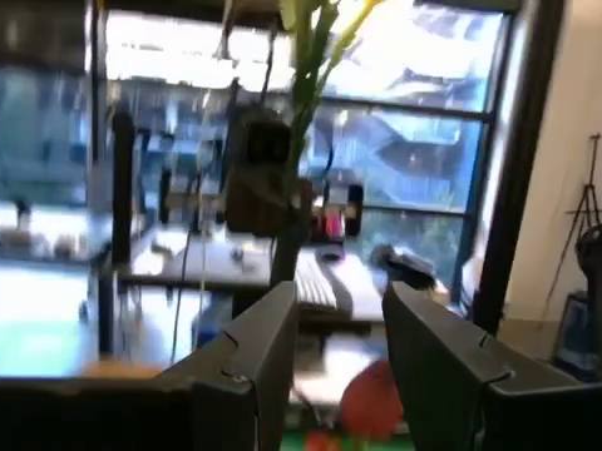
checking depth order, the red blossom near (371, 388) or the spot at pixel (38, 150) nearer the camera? the red blossom near (371, 388)
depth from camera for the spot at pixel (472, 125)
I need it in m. 3.35 metres
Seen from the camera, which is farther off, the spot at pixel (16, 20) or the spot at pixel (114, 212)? the spot at pixel (16, 20)
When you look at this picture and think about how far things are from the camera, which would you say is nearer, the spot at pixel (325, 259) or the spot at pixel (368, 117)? the spot at pixel (325, 259)
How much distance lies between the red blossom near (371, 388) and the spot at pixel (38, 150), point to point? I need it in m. 3.31 metres
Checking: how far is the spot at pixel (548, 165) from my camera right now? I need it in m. 3.02 metres
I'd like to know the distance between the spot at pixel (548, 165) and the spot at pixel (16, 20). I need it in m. 4.00 metres
